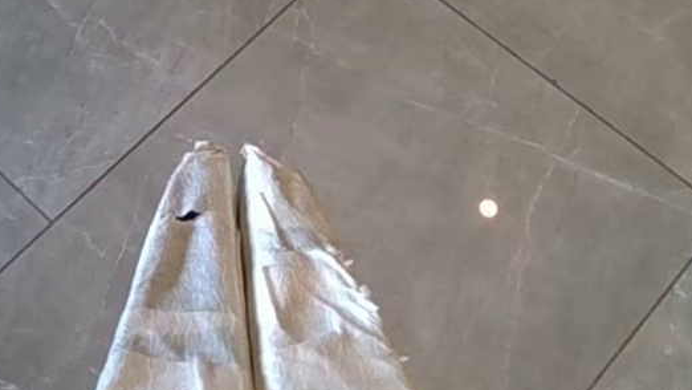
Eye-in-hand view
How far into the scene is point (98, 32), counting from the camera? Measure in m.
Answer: 0.775
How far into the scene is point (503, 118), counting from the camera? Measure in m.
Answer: 0.818
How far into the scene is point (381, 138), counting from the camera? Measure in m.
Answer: 0.786
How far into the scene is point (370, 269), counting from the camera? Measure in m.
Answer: 0.734
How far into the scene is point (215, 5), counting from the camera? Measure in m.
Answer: 0.809
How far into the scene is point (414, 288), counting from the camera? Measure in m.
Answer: 0.737
